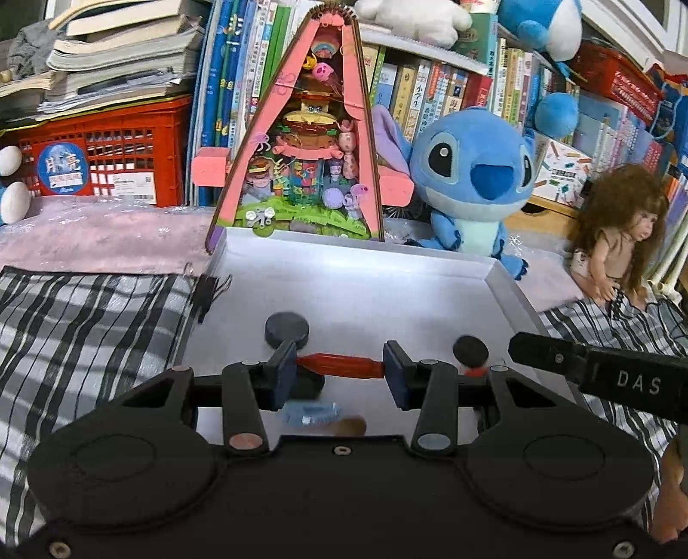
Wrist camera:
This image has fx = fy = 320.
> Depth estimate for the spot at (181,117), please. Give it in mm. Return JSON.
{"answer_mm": 299}
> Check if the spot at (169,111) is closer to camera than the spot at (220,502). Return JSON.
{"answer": false}
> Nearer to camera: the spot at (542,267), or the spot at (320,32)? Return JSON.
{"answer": "spot at (320,32)"}
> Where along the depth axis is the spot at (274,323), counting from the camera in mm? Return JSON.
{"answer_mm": 235}
